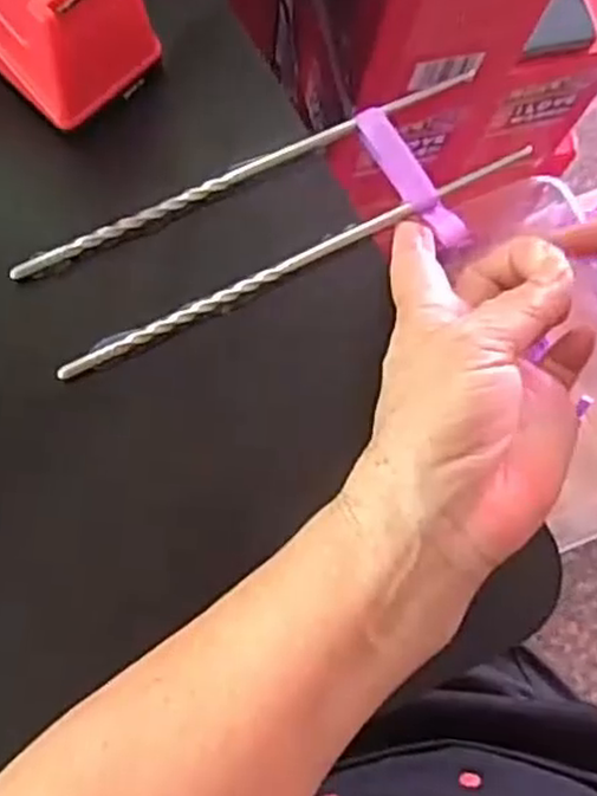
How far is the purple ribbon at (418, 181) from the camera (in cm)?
35.0
